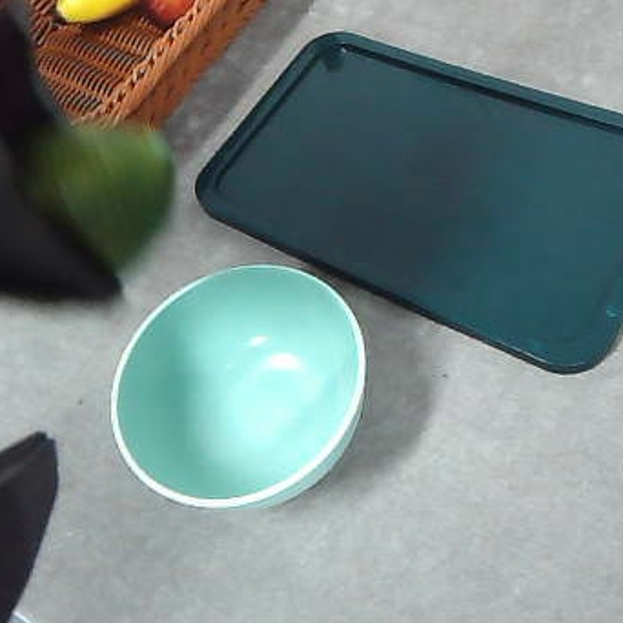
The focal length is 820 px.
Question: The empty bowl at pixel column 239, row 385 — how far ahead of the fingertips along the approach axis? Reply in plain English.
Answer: The along-axis distance from the fingertips to the empty bowl at pixel column 239, row 385 works out to 269 millimetres.

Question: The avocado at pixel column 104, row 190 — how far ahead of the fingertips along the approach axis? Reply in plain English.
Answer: The along-axis distance from the fingertips to the avocado at pixel column 104, row 190 works out to 181 millimetres.

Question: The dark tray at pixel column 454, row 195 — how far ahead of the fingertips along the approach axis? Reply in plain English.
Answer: The along-axis distance from the fingertips to the dark tray at pixel column 454, row 195 works out to 347 millimetres.

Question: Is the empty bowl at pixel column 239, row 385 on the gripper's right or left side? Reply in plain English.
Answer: Relative to the gripper, the empty bowl at pixel column 239, row 385 is on the left.

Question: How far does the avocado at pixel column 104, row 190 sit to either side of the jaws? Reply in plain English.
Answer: The TCP must translate sideways to align with the avocado at pixel column 104, row 190, by 92 millimetres left.

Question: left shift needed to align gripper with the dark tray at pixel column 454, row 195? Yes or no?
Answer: No

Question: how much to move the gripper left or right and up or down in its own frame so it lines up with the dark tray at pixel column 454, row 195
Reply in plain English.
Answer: The in-plane displacement from the gripper axis to the dark tray at pixel column 454, row 195 amounts to 55 millimetres right and 64 millimetres down.

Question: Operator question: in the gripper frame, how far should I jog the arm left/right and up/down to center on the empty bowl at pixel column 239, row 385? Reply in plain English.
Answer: The alignment correction needed for the empty bowl at pixel column 239, row 385 in the end effector's frame is 62 millimetres left and 143 millimetres down.

